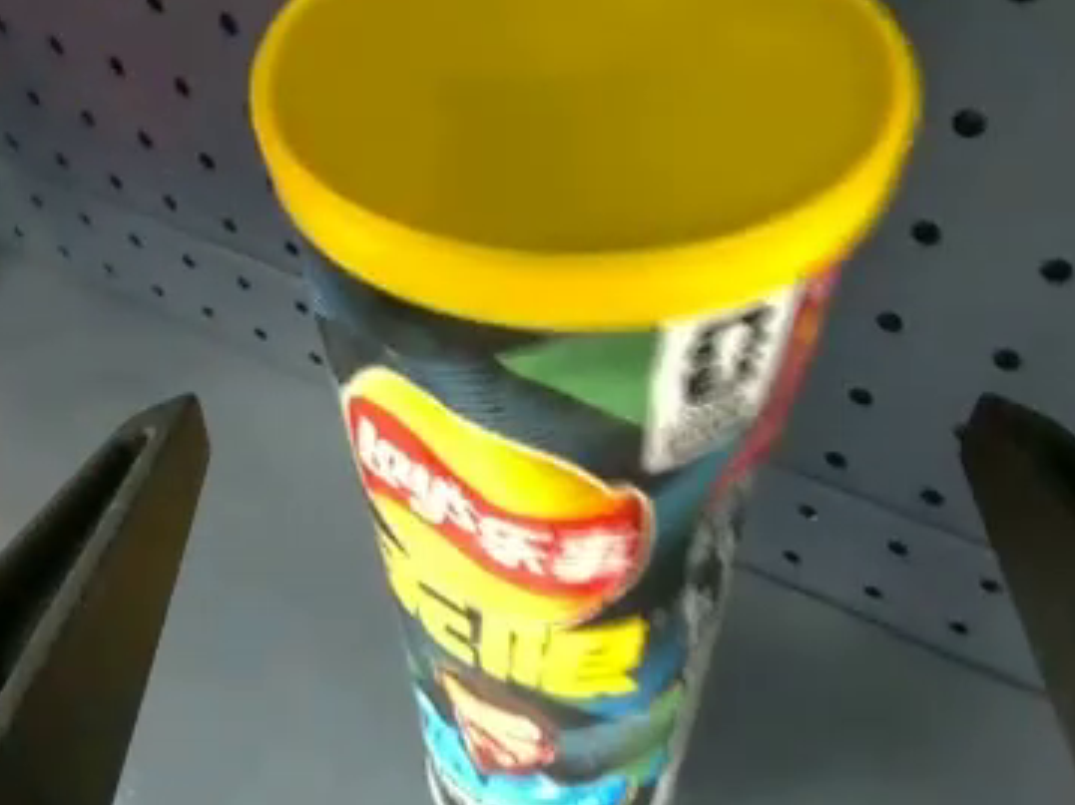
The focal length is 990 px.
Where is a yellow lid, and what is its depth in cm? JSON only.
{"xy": [588, 109], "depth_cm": 9.6}
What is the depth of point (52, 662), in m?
0.08
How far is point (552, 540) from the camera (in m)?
0.12
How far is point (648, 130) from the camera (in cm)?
9.4
